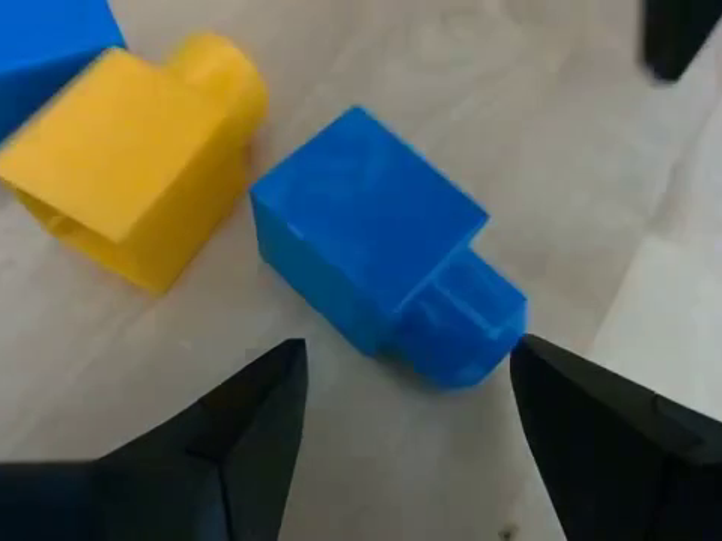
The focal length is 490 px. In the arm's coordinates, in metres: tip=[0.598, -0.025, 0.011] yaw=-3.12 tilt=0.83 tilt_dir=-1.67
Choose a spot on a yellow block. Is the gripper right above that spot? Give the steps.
Yellow block: at (128, 178)
Going straight down, the gripper lands at: (404, 355)
Error right in the image ≈ -0.057 m
Error up in the image ≈ 0.024 m
Image right, in the arm's axes = (cos(yaw), sin(yaw)) = (cos(-3.12), sin(-3.12)) = (-1.000, -0.022)
Image up, in the arm's axes = (-sin(yaw), cos(yaw)) = (0.022, -1.000)
Move = error right * image right + error up * image up = -0.057 * (-1.000, -0.022) + 0.024 * (0.022, -1.000) = (0.058, -0.023) m
Goal = tip + move = (0.598, -0.025) + (0.058, -0.023) = (0.656, -0.048) m
Distance to move = sqrt(0.058^2 + (-0.023)^2) = 0.062 m
Lined up (within 0.02 m)? 0.062 >= 0.02, so no
